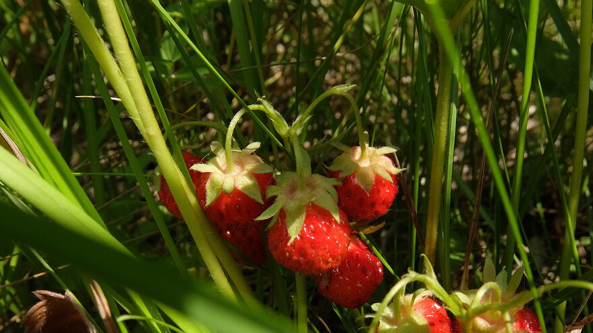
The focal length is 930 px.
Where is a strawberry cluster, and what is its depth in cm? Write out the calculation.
Position in the image: (297, 208)
Edges: (162, 178), (382, 264)
Apparent size = sqrt((382 - 162)^2 + (264 - 178)^2) = 236 px
Actual size ≈ 3.5 cm
Distance = focal length * actual size / apparent size = 930 * 3.5 / 236 = 13.8 cm
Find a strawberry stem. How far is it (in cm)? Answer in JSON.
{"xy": [582, 285], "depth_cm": 11.2}
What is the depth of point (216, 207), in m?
0.139
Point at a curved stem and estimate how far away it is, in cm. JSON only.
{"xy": [231, 137], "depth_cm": 13.3}
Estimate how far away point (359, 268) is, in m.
0.143
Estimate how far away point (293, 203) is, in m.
0.134
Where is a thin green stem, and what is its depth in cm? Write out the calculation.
Position in the image: (438, 150)
Edges: (431, 261), (440, 35)
Apparent size = sqrt((440 - 431)^2 + (261 - 35)^2) = 226 px
Actual size ≈ 3.4 cm
Distance = focal length * actual size / apparent size = 930 * 3.4 / 226 = 14.0 cm
